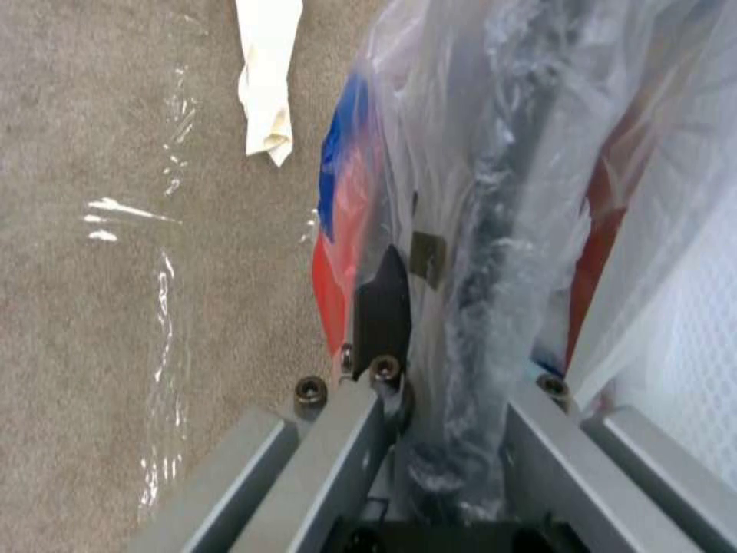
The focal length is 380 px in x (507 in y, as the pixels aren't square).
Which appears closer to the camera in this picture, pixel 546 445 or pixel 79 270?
pixel 546 445

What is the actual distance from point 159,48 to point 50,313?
0.794 ft

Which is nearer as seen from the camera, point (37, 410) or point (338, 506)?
point (338, 506)

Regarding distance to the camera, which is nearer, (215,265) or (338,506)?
(338,506)

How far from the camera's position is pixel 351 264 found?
0.139 m

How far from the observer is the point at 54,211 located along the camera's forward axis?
1.239 ft

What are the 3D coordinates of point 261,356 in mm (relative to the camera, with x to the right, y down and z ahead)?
(-118, 67, 416)

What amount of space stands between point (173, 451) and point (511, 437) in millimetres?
393

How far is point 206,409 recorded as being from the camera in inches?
15.58

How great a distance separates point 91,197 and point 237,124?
0.530 ft

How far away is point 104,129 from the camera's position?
39.9 cm

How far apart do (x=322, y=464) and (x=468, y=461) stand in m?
0.036

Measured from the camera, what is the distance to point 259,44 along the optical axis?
0.426m

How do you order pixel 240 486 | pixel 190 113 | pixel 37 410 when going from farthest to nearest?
pixel 190 113 → pixel 37 410 → pixel 240 486

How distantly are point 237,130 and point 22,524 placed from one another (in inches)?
13.99

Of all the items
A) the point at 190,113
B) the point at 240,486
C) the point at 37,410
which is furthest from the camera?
the point at 190,113

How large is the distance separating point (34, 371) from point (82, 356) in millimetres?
40

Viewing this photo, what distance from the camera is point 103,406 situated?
37.1 cm

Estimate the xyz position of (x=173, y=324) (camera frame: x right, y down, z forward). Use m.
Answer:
(-0.207, 0.039, 0.396)

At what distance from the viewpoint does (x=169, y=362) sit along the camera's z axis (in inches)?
15.41

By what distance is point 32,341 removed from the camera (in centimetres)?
36.0

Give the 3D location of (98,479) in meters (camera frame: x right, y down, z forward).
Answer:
(-0.263, 0.150, 0.363)

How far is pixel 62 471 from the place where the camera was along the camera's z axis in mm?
355
